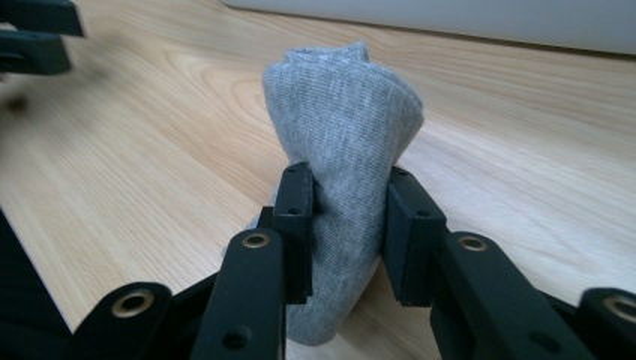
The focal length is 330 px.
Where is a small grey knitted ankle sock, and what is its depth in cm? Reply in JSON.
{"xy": [342, 107], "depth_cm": 7.7}
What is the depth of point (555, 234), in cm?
10.3
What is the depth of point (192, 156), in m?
0.169
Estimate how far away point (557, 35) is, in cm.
12.5
